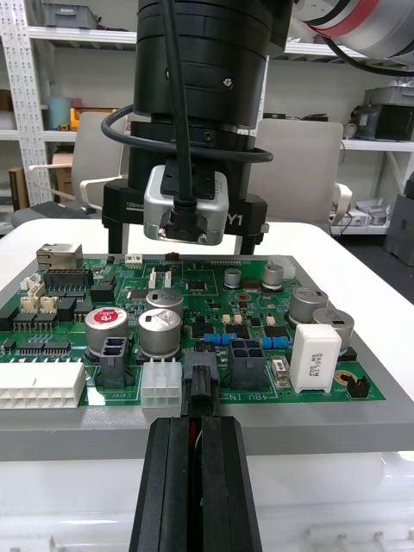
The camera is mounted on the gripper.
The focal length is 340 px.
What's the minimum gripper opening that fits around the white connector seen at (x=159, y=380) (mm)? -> Looks like 14 mm.
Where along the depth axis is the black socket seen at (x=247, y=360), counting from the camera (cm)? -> Looks like 12 cm.
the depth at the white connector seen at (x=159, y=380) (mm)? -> Depth: 115 mm.
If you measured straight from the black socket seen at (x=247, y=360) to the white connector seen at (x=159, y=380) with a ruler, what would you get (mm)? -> ~31 mm
